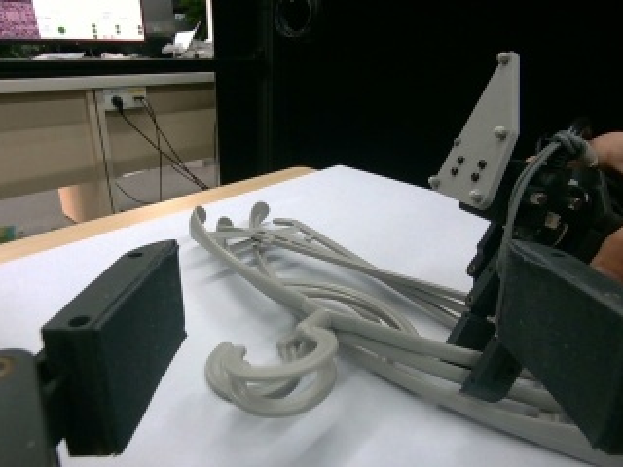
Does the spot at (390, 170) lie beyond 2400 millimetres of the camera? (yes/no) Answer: no
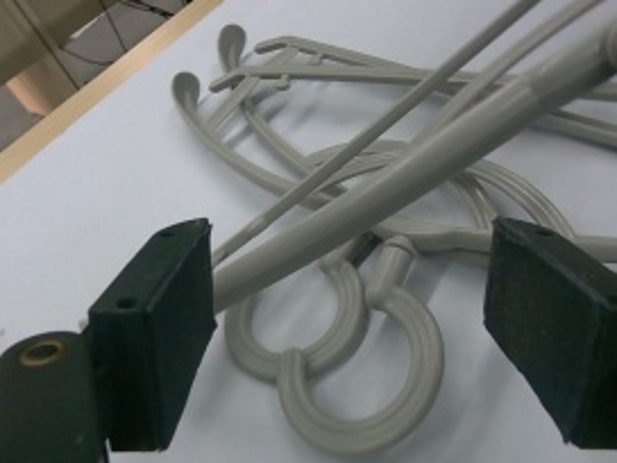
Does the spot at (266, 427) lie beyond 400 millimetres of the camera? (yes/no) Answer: no
